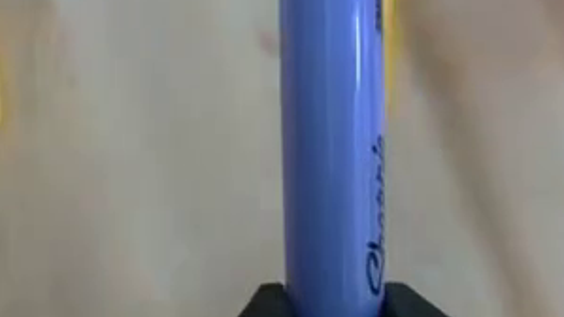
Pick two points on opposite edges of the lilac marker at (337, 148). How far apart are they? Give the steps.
Real size ≈ 1.6 cm
Edges: (284, 149), (384, 148)
Apparent size = √((384 - 284)² + (149 - 148)²) = 100 px
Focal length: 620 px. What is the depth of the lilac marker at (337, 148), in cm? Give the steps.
Depth = focal length · real size / apparent size = 620 · 1.6 / 100 = 9.9 cm
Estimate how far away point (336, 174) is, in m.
0.092
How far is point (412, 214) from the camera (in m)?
0.172
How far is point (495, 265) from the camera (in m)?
0.172
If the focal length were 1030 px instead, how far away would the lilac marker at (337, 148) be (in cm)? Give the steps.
Depth = focal length · real size / apparent size = 1030 · 1.6 / 100 = 16.5 cm
